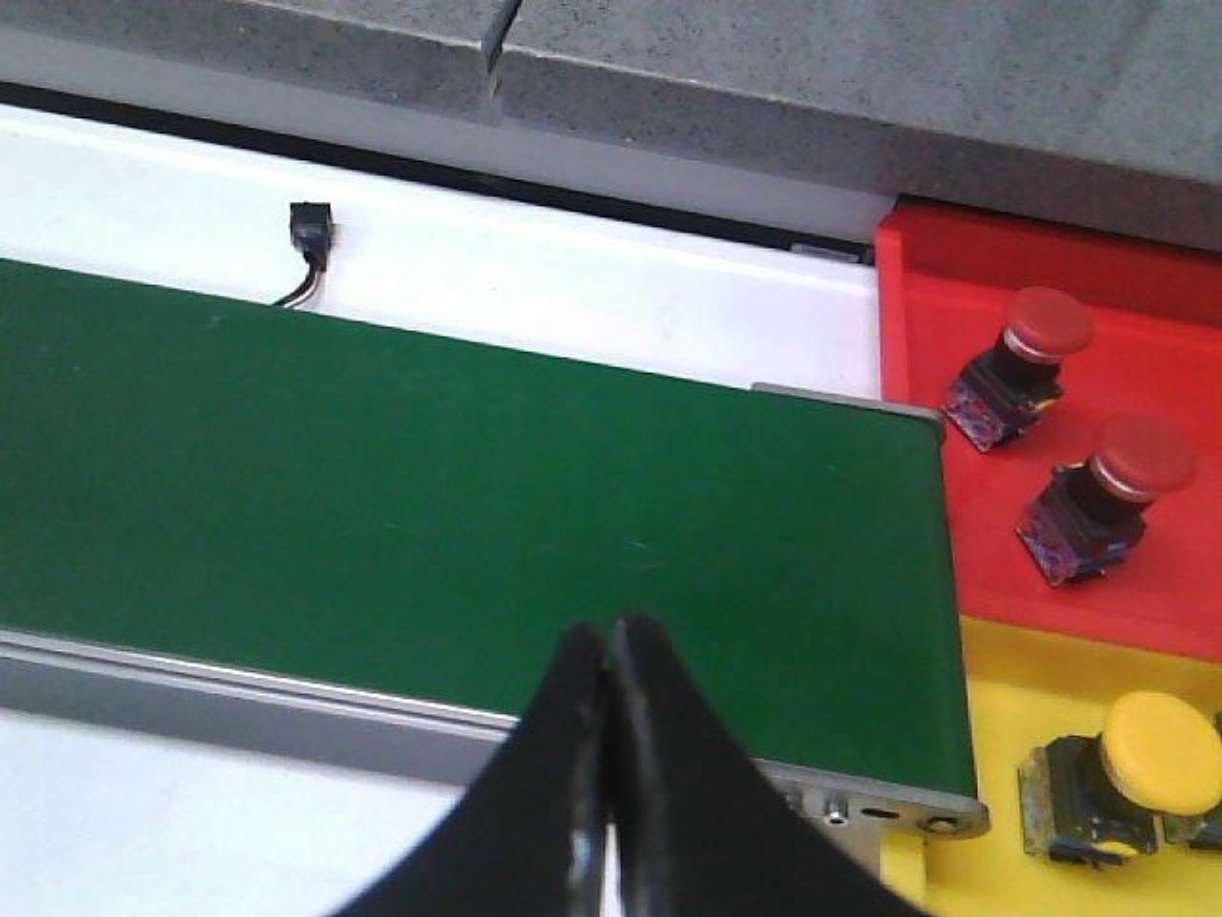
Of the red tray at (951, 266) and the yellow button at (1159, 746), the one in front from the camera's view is the yellow button.
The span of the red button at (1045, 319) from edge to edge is 36 millimeters.
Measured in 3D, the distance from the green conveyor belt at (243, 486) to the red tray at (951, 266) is 389 millimeters.
